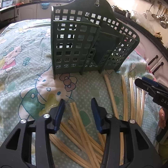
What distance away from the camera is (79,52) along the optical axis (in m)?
0.122

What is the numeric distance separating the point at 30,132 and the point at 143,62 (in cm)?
44.4

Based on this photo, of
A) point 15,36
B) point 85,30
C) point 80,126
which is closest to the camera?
point 85,30

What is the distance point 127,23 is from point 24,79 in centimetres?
76.3

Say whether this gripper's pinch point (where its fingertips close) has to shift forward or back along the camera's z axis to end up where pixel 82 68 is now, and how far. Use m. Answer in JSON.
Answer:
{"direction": "forward", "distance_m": 0.028}

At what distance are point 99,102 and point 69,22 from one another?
13.4 centimetres

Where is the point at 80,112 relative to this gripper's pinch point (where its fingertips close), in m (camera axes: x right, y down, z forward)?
(0.008, 0.014, -0.005)

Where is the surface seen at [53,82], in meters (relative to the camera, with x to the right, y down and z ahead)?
(-0.056, -0.003, 0.139)

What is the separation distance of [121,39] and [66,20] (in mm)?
110

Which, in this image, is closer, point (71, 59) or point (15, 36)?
point (71, 59)

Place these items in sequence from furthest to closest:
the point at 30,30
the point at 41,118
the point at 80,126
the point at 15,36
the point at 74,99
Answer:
the point at 30,30 > the point at 15,36 > the point at 74,99 > the point at 80,126 > the point at 41,118

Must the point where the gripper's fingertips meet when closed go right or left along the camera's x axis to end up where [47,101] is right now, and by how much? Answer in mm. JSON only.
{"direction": "left", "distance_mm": 47}

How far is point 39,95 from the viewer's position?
112 mm

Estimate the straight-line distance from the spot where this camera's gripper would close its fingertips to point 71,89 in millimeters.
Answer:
28

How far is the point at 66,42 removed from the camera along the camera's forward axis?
0.313 feet

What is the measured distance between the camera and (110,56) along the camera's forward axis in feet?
0.513

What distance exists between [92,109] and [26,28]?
43.8cm

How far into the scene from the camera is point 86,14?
0.121m

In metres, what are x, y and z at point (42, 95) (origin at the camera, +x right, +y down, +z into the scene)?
(-0.066, 0.019, 0.115)

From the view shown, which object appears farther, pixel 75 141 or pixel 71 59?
pixel 71 59

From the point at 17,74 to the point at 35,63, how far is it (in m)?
0.050

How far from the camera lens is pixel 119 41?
0.118 meters

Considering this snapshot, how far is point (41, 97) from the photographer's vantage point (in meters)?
0.113

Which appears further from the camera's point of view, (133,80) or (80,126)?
(133,80)

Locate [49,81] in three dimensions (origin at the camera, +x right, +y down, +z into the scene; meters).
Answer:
(-0.063, -0.005, 0.139)

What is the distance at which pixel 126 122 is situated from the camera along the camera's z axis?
0.072 m

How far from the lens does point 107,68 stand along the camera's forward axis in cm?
19.3
